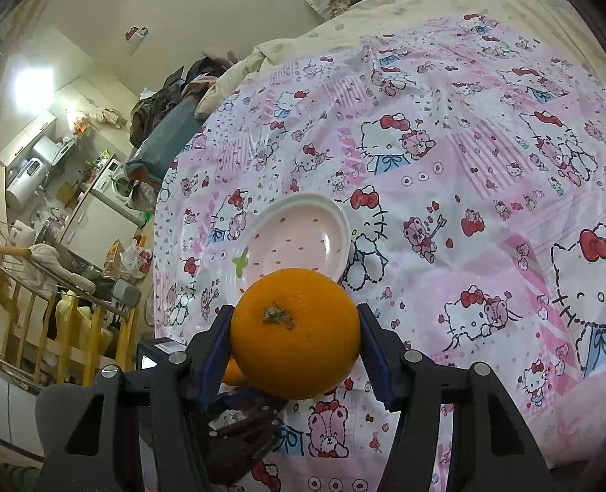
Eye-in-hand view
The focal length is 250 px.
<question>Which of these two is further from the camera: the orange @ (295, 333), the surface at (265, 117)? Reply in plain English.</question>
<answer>Between the orange @ (295, 333) and the surface at (265, 117), the greater distance from the camera belongs to the surface at (265, 117).</answer>
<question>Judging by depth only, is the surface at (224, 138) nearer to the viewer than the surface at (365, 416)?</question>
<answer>no</answer>
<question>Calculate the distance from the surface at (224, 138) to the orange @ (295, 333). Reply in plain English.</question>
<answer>In the real scene, the surface at (224, 138) and the orange @ (295, 333) are separated by 25.9 inches, point to point.</answer>
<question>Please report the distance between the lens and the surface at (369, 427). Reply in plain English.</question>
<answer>Looking through the camera, the surface at (369, 427) is about 6.6 inches away.</answer>
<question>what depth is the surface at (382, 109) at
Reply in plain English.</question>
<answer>The estimated depth of the surface at (382, 109) from the camera is 14.6 inches.</answer>
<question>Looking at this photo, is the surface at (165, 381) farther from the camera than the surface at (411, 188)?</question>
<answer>no</answer>
